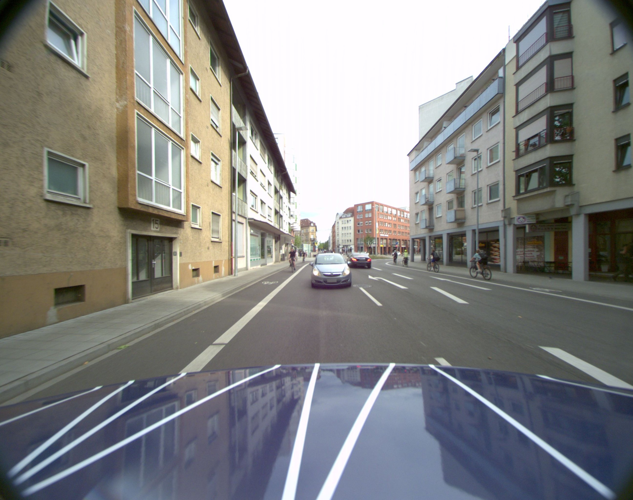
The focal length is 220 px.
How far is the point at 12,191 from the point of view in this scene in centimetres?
385

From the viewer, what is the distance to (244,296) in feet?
27.8

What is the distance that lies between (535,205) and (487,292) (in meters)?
7.60

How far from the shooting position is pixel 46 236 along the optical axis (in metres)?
4.31

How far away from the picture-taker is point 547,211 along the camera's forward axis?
12.0 m

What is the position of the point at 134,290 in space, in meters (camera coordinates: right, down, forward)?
(-5.38, 1.12, 6.52)

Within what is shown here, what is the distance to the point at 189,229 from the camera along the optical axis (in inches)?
356

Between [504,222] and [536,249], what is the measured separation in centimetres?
372

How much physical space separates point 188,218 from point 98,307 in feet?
14.8

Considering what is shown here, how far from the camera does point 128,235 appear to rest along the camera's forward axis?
6.15m

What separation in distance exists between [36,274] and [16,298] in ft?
1.59

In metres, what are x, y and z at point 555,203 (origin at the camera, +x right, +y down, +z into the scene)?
(12.35, -2.52, 11.56)

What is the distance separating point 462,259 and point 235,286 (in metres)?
24.9

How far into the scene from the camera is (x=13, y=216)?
3.85 meters

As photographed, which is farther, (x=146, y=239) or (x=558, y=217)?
(x=558, y=217)

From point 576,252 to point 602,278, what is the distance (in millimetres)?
3422

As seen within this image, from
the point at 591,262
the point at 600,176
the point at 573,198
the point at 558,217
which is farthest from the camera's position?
the point at 591,262

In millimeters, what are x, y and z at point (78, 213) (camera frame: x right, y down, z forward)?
(-5262, -843, 4882)

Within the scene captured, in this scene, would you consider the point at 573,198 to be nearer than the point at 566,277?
Yes

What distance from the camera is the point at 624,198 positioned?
9.47m

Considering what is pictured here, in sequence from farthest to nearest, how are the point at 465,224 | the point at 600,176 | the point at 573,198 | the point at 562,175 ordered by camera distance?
the point at 465,224, the point at 562,175, the point at 573,198, the point at 600,176

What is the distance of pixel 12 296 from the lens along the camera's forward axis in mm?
3837

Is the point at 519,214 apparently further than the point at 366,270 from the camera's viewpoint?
No
